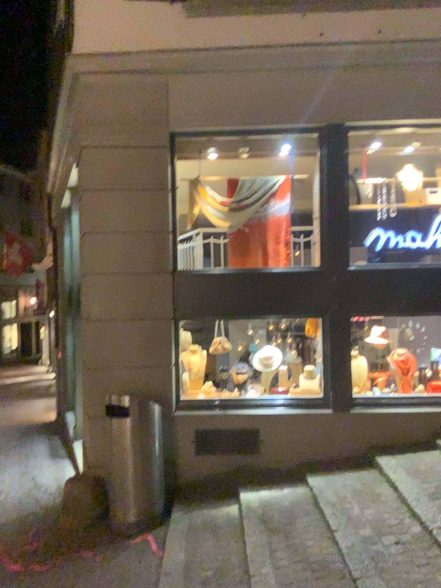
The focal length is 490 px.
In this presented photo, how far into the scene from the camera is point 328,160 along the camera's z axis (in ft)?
16.1

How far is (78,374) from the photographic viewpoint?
4.86 meters

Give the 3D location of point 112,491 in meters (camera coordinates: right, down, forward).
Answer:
(-0.95, 1.82, 4.34)

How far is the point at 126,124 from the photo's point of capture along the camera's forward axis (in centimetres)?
478

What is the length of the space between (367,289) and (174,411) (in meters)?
2.29

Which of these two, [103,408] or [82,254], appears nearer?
[103,408]

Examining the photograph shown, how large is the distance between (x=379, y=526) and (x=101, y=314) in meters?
3.03

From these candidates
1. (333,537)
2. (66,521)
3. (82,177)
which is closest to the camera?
(333,537)

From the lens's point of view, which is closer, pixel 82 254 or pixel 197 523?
pixel 197 523

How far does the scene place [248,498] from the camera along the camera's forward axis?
14.2 ft

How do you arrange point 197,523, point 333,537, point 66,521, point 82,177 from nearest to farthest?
point 333,537
point 197,523
point 66,521
point 82,177

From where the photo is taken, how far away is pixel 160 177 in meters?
4.83

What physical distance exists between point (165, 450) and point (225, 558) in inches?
59.8

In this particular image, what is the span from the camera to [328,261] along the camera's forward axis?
4934 mm

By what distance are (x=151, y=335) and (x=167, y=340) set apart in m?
0.17

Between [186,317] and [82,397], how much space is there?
50.7 inches

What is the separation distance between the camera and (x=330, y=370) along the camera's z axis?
4.88 meters

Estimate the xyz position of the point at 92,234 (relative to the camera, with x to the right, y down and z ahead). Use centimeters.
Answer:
(-126, -53, 481)

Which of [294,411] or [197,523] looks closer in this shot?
[197,523]

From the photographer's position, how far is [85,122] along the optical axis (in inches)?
188

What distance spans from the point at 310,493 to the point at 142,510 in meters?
1.48

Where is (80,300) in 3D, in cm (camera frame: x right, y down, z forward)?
(-138, 13, 484)

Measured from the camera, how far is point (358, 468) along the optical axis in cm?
473
